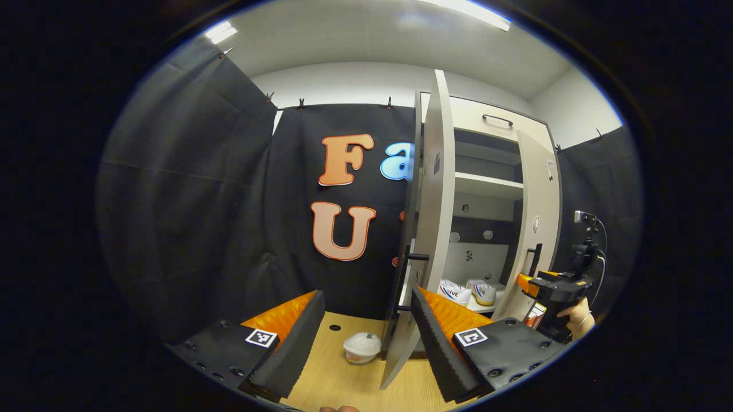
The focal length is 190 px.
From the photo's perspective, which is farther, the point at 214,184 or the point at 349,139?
the point at 349,139

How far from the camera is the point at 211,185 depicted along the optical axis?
46.7 centimetres

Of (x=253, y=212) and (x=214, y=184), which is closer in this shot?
(x=214, y=184)

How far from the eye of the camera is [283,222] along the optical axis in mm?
870

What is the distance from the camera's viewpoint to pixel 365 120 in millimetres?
862

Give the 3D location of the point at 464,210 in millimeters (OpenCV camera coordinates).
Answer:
(428, 10, 725)

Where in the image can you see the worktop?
(338,377)

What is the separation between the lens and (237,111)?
51.0cm

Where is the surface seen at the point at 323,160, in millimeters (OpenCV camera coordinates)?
(-221, -275, 871)

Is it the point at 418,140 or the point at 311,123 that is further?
the point at 311,123

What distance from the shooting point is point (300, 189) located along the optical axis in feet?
2.90

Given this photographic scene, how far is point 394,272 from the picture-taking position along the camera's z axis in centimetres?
85.5

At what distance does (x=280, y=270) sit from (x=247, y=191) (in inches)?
18.84

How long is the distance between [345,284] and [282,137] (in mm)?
964

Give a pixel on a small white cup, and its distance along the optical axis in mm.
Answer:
(362, 347), 462 mm

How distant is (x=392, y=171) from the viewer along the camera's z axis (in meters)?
0.85

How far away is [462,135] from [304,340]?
0.65 metres

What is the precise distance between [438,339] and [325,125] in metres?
1.03

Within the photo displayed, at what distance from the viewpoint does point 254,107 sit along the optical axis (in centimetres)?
61.0
